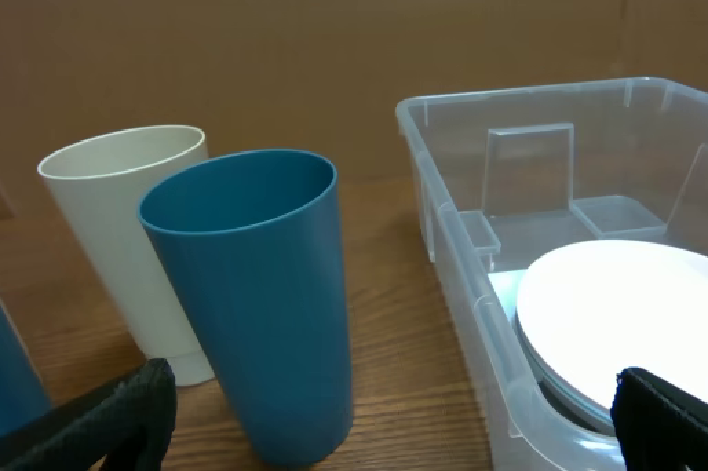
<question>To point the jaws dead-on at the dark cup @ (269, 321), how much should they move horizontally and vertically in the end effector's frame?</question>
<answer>left: 56 mm, down: 52 mm</answer>
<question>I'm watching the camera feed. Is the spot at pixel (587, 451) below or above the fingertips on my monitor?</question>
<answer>below</answer>
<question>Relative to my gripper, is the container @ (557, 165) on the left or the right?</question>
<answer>right</answer>
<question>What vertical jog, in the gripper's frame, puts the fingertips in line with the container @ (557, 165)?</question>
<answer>down: 82 mm</answer>
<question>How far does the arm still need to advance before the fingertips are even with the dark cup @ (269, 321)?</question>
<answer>approx. 87 mm</answer>
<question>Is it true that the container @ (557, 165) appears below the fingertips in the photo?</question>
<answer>no</answer>
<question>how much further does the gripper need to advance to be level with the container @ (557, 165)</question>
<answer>approx. 387 mm</answer>
